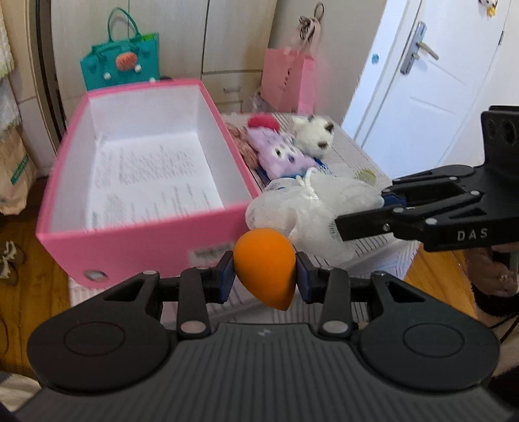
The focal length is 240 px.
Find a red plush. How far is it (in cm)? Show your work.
Location: (258, 120)
Endpoints: (249, 119), (279, 124)
Size in pixels = sqrt((279 - 249)^2 + (124 - 119)^2) = 30 px
Real size: about 6.1 cm
Distance = focal length * real size / size in pixels = 240 * 6.1 / 30 = 48.8 cm
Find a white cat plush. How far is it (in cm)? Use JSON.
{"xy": [312, 134], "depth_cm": 42.2}
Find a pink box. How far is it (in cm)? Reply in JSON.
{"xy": [150, 185], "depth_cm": 33.2}
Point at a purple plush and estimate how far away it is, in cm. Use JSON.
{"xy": [280, 158], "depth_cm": 35.1}
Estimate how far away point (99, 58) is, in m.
0.59
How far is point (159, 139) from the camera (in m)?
0.41
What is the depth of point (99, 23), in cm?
59.9
